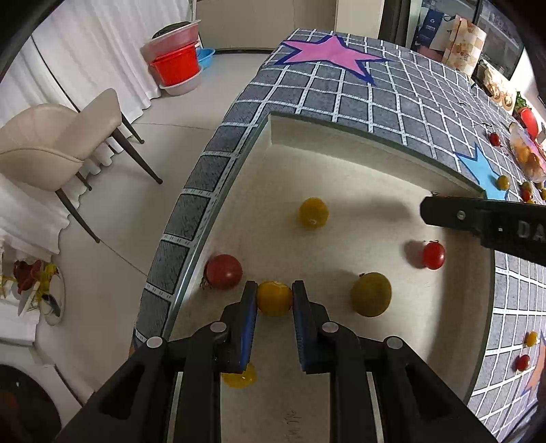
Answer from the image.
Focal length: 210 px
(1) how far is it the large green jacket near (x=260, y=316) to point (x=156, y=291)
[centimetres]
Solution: no large green jacket in view
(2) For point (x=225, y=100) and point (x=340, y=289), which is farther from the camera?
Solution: point (x=225, y=100)
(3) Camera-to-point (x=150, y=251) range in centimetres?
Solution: 73.1cm
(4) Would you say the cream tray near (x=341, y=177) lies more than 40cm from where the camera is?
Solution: no
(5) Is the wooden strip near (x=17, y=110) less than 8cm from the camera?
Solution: not in frame
